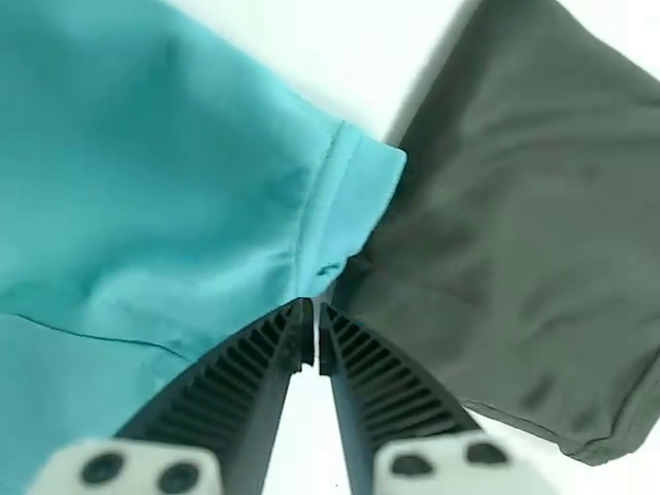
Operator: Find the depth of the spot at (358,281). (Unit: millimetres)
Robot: Roughly 176 mm.
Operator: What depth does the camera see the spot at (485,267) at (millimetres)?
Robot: Roughly 176 mm.
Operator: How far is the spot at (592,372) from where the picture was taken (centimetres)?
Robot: Roughly 20.1 cm.
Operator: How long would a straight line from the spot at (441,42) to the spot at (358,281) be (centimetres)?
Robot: Roughly 9.9 cm.
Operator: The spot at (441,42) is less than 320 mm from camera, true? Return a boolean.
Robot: True
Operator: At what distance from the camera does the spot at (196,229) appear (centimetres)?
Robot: Roughly 17.0 cm.
